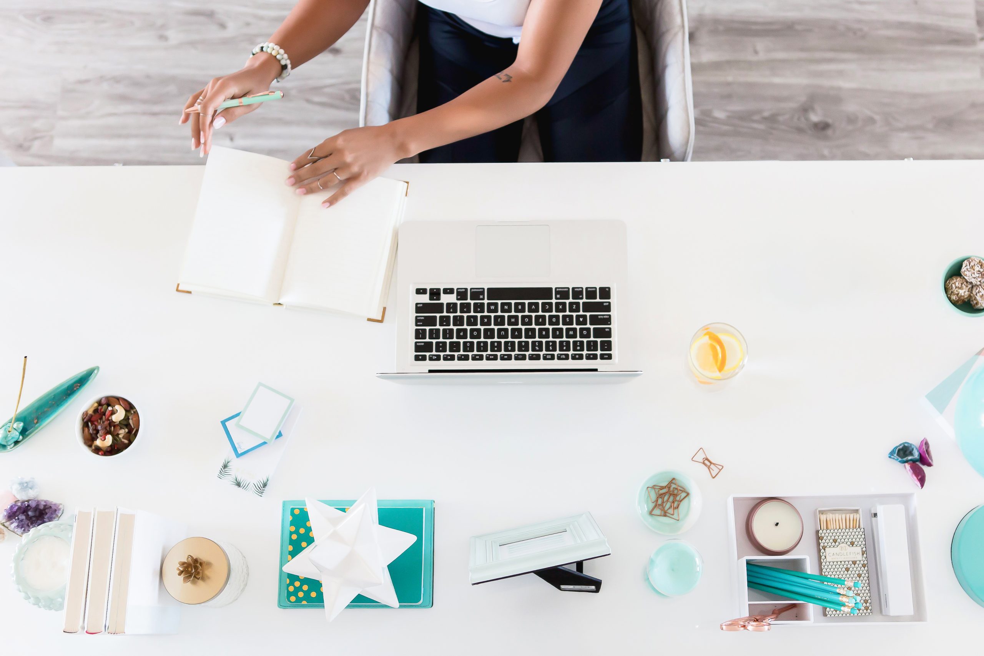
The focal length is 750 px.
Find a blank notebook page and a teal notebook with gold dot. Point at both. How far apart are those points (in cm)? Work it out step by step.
Blank notebook page: pixel (240, 226), depth ≈ 105.5 cm
Teal notebook with gold dot: pixel (401, 567), depth ≈ 97.7 cm
Gap across the image ≈ 51.4 cm
Depth gap = 105.5 - 97.7 = 7.8 cm
Straight-line distance = sqrt(gap across the image^2 + depth gap^2) = sqrt(51.4^2 + 7.8^2) = 52.0 cm
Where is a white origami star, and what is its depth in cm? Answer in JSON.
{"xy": [350, 554], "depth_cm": 87.3}
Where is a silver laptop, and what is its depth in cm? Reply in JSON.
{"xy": [512, 301], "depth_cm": 101.9}
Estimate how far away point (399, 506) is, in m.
1.000
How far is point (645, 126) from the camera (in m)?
1.300
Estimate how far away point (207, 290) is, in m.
1.052
